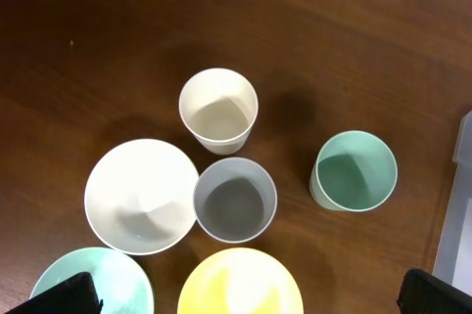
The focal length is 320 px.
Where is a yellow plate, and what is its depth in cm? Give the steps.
Location: (239, 305)
Edge pixels: (179, 299), (301, 299)
Apparent size = 301 - 179 = 122 px
True size ~ 11.9 cm
Depth = focal length * true size / apparent size = 320 * 11.9 / 122 = 31.2 cm
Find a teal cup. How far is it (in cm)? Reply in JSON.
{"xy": [354, 170], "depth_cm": 37.0}
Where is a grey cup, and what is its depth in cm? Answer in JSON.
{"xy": [235, 198], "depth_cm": 36.9}
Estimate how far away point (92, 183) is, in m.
0.333
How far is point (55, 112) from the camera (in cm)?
39.6
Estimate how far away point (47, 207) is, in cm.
36.9
